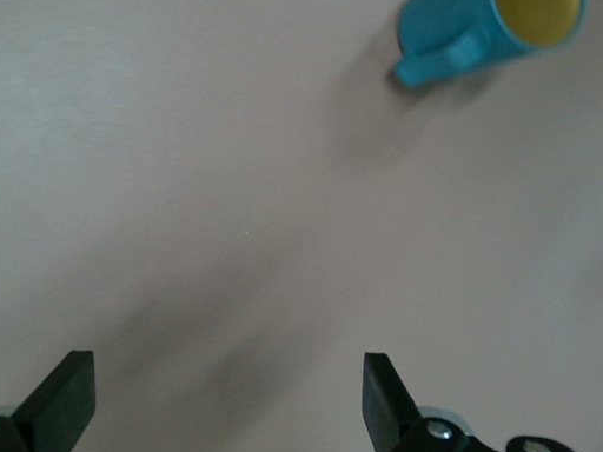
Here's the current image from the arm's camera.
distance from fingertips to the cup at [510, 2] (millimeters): 310
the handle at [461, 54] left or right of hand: right
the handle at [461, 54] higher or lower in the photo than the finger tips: higher
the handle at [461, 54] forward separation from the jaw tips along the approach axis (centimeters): 13.0
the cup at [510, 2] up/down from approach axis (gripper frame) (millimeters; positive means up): 179
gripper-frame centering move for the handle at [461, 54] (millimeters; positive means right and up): 135, 135
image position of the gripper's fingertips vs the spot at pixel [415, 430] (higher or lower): higher
